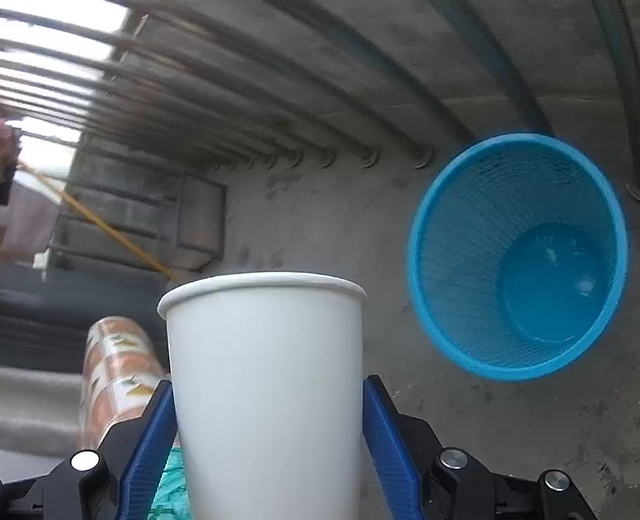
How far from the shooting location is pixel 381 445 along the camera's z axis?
8.8cm

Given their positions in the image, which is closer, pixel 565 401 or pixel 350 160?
pixel 565 401

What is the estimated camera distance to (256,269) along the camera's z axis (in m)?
1.120

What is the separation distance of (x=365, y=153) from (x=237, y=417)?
82.1cm

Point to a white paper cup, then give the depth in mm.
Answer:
(265, 417), 81 mm

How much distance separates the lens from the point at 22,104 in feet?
3.349

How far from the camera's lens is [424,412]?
1.972ft

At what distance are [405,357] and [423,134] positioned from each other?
1.466ft

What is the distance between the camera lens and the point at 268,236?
1.114m

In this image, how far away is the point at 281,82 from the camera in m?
0.726

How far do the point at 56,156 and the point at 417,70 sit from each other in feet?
5.065

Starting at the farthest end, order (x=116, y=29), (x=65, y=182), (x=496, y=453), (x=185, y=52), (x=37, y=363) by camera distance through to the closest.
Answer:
(x=65, y=182) > (x=37, y=363) > (x=185, y=52) > (x=116, y=29) > (x=496, y=453)

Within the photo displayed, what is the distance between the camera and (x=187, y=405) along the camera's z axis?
3.47 inches

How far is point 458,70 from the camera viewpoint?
0.526 meters

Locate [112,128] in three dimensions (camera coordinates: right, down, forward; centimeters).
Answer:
(-82.2, -55.7, 129.2)

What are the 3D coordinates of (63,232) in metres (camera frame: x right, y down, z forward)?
(-1.127, -0.146, 1.380)

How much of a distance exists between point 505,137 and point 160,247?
1.386 m

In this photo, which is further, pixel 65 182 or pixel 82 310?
pixel 65 182

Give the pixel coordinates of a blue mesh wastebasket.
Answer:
(454,319)
